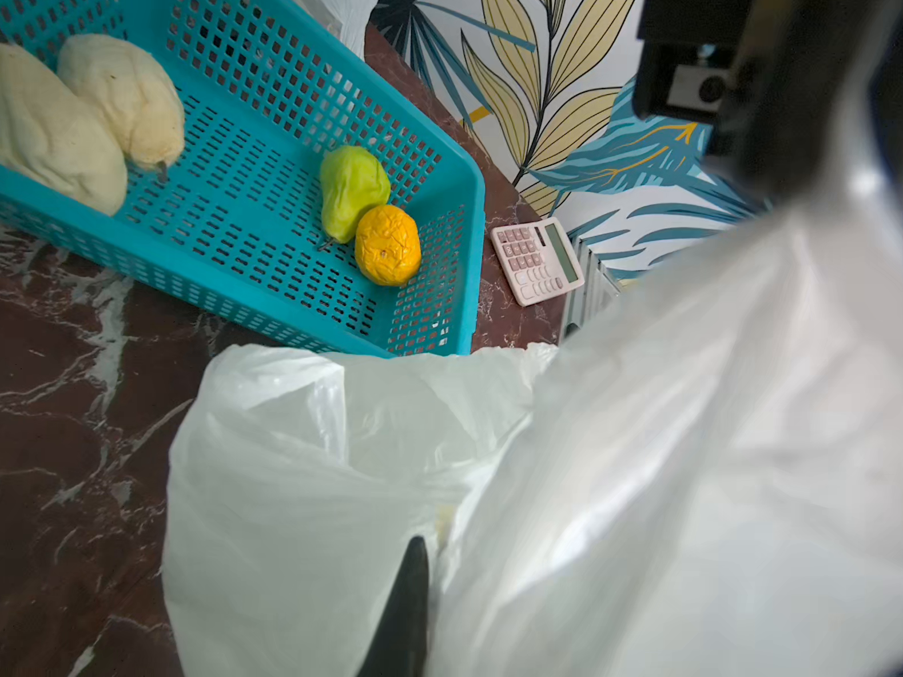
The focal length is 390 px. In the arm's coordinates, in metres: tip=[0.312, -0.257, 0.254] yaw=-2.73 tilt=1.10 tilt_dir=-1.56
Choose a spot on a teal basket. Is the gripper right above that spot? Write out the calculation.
Teal basket: pixel (464, 240)
Spot straight below the gripper: (232, 553)
Error right in the picture ≈ 0.130 m
Error up in the picture ≈ 0.254 m
Picture right, in the arm's axes = (cos(yaw), sin(yaw)) = (cos(-2.73), sin(-2.73)) = (-0.916, -0.400)
Picture up, in the arm's axes = (-sin(yaw), cos(yaw)) = (0.400, -0.916)
Move = error right × picture right + error up × picture up = 0.130 × (-0.916, -0.400) + 0.254 × (0.400, -0.916) = (-0.017, -0.285) m
New position = tip + move = (0.312, -0.257) + (-0.017, -0.285) = (0.295, -0.542) m
Distance to move = √((-0.017)² + (-0.285)²) = 0.286 m
Lined up (within 0.02 m)? 0.286 ≥ 0.02, so no
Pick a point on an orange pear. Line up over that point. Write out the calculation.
Orange pear: pixel (388, 246)
Spot straight below the gripper: (232, 553)
Error right in the picture ≈ 0.068 m
Error up in the picture ≈ 0.242 m
Picture right, in the arm's axes = (cos(yaw), sin(yaw)) = (cos(-2.73), sin(-2.73)) = (-0.916, -0.400)
Picture up, in the arm's axes = (-sin(yaw), cos(yaw)) = (0.400, -0.916)
Move = error right × picture right + error up × picture up = 0.068 × (-0.916, -0.400) + 0.242 × (0.400, -0.916) = (0.035, -0.249) m
New position = tip + move = (0.312, -0.257) + (0.035, -0.249) = (0.347, -0.506) m
Distance to move = √(0.035² + (-0.249)²) = 0.251 m
Lined up before moving (within 0.02 m)? 0.251 ≥ 0.02, so no
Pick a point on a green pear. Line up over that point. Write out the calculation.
Green pear: pixel (353, 190)
Spot straight below the gripper: (232, 553)
Error right in the picture ≈ 0.026 m
Error up in the picture ≈ 0.285 m
Picture right, in the arm's axes = (cos(yaw), sin(yaw)) = (cos(-2.73), sin(-2.73)) = (-0.916, -0.400)
Picture up, in the arm's axes = (-sin(yaw), cos(yaw)) = (0.400, -0.916)
Move = error right × picture right + error up × picture up = 0.026 × (-0.916, -0.400) + 0.285 × (0.400, -0.916) = (0.090, -0.271) m
New position = tip + move = (0.312, -0.257) + (0.090, -0.271) = (0.402, -0.528) m
Distance to move = √(0.090² + (-0.271)²) = 0.286 m
Lined up before moving (within 0.02 m)? 0.286 ≥ 0.02, so no
